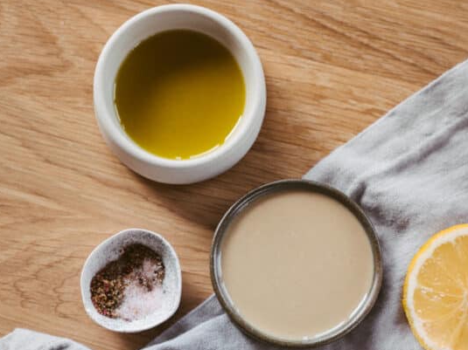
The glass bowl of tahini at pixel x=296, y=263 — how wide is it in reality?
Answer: 78 millimetres.
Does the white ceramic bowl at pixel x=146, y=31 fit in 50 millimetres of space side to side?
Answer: No.
